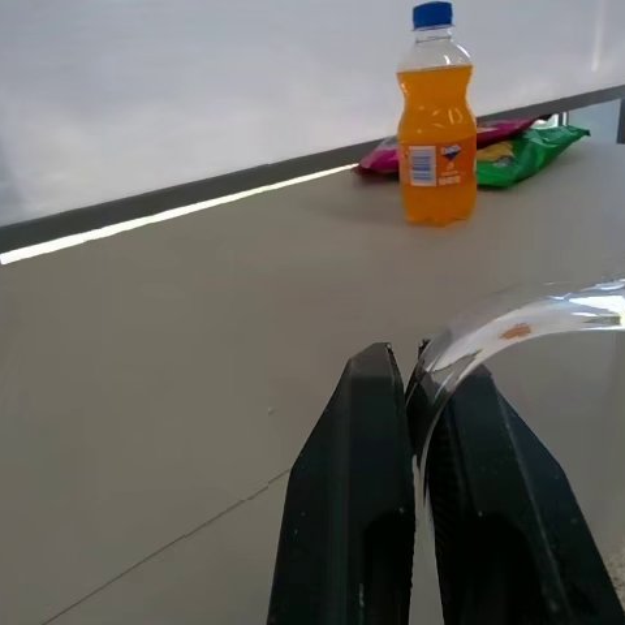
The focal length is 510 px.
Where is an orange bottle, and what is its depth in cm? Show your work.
Position in the image: (436, 129)
Edges: (404, 113), (472, 113)
Size in the image = 472 - 404 = 68 px
Physical size ≈ 5.3 cm
Depth = focal length * physical size / size in the image = 510 * 5.3 / 68 = 39.8 cm
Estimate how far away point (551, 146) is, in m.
0.563
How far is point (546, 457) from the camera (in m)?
0.068
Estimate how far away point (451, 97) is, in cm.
39.4
